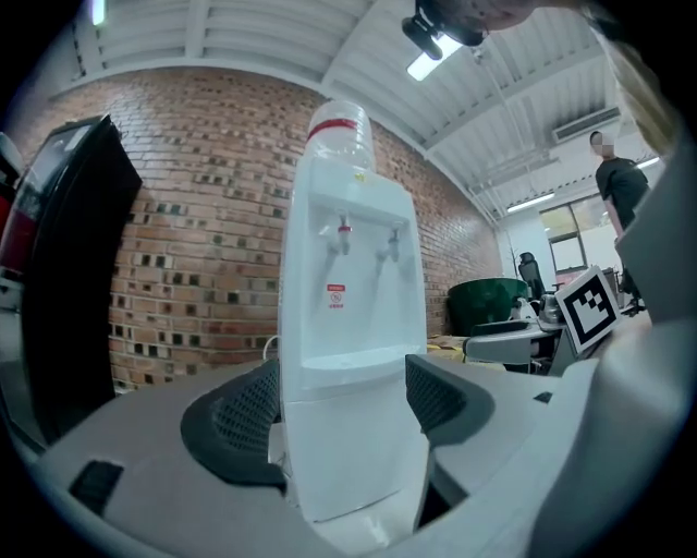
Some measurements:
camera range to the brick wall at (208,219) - 58.0cm.
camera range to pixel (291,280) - 24.3cm.
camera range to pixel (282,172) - 78.9cm.
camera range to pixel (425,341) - 32.8cm.
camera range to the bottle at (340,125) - 40.4cm.
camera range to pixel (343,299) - 30.3cm.
